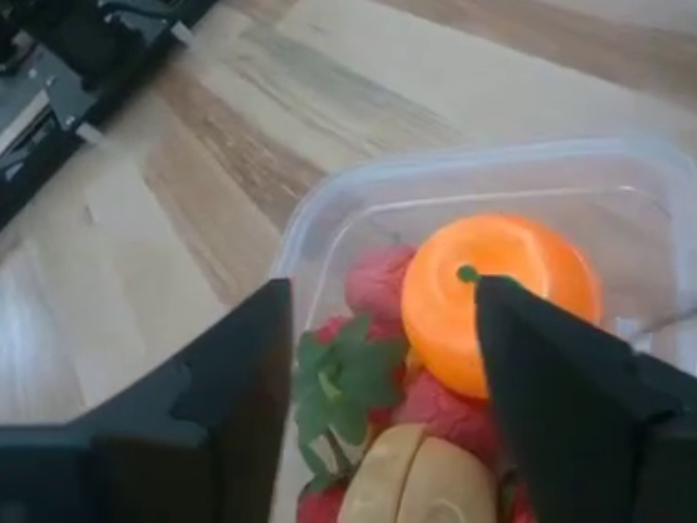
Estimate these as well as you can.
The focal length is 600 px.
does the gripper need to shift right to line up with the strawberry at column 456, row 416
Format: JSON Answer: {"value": true}
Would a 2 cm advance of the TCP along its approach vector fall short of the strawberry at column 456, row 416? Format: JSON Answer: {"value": true}
